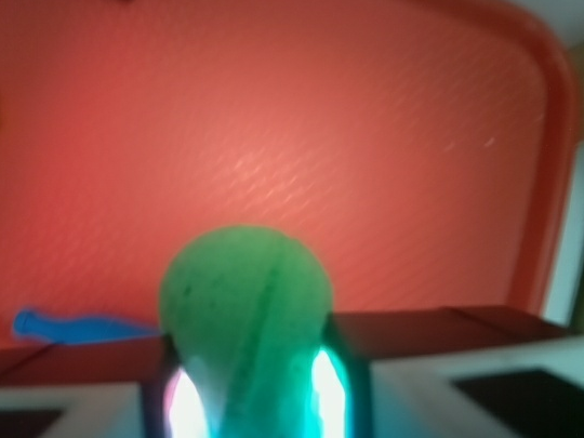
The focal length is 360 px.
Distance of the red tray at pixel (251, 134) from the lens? About 9.2 in from the camera.
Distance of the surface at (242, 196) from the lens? About 9.1 in from the camera.
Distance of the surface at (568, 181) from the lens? About 9.7 in from the camera.
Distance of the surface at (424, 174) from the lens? About 9.8 in from the camera.
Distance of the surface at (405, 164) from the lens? About 9.8 in from the camera.
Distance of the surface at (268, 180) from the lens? About 9.2 in from the camera.
